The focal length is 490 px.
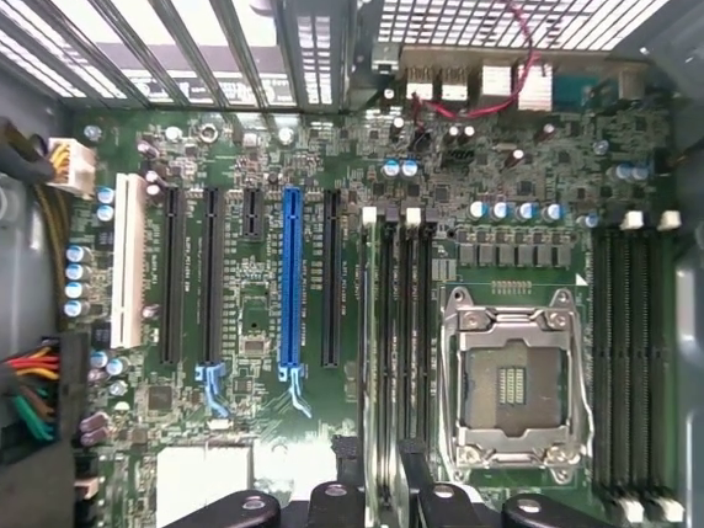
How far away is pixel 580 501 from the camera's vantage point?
0.25 metres

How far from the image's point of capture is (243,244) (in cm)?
25.3

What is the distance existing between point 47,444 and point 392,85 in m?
0.23

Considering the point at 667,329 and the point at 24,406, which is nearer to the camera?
the point at 24,406

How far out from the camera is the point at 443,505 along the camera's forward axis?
103mm

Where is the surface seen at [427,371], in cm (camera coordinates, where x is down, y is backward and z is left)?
(5.6, -25.1, -3.9)

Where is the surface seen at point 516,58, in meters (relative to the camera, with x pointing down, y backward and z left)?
(-0.098, -0.232, -0.079)

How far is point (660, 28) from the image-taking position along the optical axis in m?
0.20

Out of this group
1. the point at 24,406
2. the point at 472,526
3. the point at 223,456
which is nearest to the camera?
the point at 472,526

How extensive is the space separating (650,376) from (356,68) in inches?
8.79

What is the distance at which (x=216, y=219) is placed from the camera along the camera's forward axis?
24.5cm

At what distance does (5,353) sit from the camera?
8.36 inches

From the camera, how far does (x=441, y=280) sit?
25.5 cm

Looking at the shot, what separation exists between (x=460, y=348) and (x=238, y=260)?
0.12 metres

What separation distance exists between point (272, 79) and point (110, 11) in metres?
0.07

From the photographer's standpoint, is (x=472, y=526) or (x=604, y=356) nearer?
(x=472, y=526)

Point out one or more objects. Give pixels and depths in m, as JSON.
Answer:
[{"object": "square silver processor socket", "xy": [518, 389], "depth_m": 0.251}, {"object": "green motherboard", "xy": [260, 318], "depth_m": 0.252}]

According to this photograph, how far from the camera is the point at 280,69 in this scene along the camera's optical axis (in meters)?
0.21
